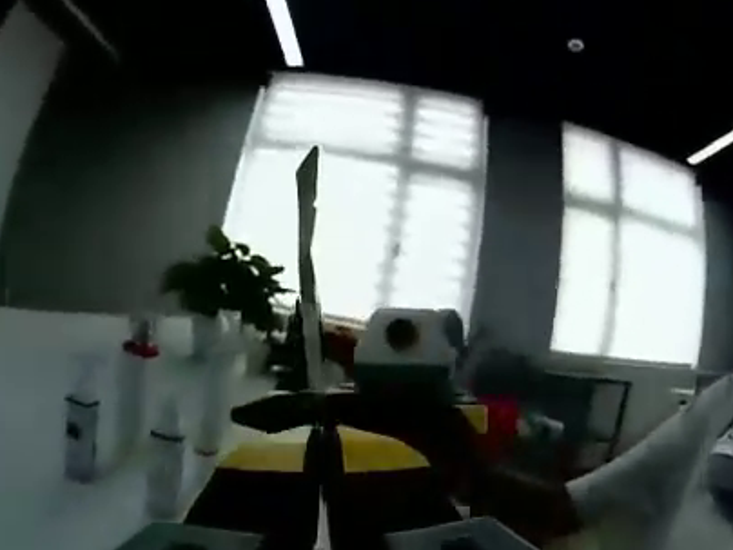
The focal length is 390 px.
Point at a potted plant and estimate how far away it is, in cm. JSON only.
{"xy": [229, 276], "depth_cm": 104.1}
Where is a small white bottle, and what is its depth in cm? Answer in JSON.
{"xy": [164, 476], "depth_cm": 26.6}
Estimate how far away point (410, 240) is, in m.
2.48
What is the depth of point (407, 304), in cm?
240.9
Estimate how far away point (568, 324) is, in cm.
219.6
